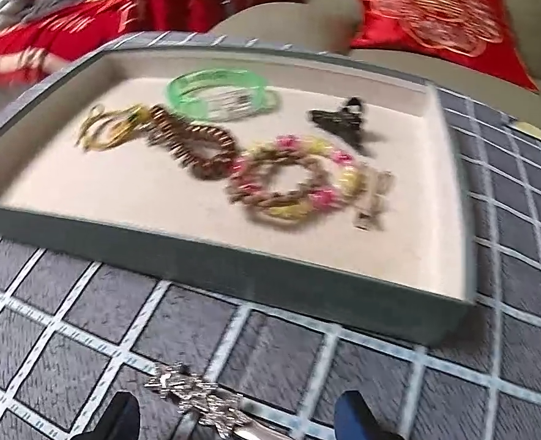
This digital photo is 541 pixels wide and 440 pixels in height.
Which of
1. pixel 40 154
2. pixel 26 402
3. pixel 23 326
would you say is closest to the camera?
pixel 26 402

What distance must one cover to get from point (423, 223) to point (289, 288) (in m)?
0.097

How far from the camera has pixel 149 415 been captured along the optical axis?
12.1 centimetres

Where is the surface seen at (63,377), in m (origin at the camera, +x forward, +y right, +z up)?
(0.128, -0.086, -0.062)

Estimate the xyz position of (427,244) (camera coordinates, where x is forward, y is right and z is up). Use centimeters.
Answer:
(18.6, 8.2, -1.0)

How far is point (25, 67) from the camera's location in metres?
0.907

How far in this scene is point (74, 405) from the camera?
4.74 inches

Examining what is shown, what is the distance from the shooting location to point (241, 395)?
128 mm

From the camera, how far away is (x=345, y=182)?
0.204 meters

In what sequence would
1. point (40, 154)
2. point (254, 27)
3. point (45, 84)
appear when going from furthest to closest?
point (254, 27), point (45, 84), point (40, 154)

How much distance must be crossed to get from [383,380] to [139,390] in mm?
97

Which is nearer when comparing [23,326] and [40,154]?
[23,326]

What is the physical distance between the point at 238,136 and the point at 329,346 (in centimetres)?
14.9

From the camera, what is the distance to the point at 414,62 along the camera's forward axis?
64.5 cm

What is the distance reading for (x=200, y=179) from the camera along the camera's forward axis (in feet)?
0.689

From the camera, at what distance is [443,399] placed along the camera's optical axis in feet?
0.423

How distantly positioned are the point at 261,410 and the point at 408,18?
827mm

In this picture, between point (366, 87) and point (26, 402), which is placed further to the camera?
point (366, 87)

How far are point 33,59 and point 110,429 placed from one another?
3.869 ft

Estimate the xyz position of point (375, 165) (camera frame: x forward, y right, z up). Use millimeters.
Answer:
(230, 65, 36)

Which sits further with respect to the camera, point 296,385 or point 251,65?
point 251,65

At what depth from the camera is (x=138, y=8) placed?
29.48 inches

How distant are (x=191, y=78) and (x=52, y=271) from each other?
192mm
